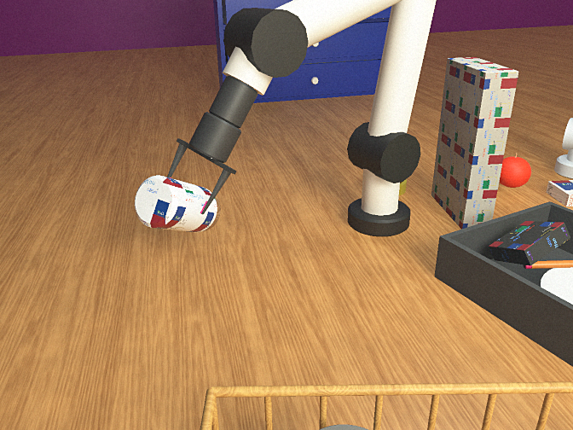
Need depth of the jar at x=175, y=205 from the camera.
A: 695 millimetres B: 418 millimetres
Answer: A
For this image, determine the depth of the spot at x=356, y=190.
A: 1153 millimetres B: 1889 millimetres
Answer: A
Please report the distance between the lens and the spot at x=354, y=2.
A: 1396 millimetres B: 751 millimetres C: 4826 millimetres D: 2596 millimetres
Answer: B
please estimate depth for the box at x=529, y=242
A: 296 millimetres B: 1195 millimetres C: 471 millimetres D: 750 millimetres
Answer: D
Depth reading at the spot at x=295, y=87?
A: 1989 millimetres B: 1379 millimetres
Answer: A
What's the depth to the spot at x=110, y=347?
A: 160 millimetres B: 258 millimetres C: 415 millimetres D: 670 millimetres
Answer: D
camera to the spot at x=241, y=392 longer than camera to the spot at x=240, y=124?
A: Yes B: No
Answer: B
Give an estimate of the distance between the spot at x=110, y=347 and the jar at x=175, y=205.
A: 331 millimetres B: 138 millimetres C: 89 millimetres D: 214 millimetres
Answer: D
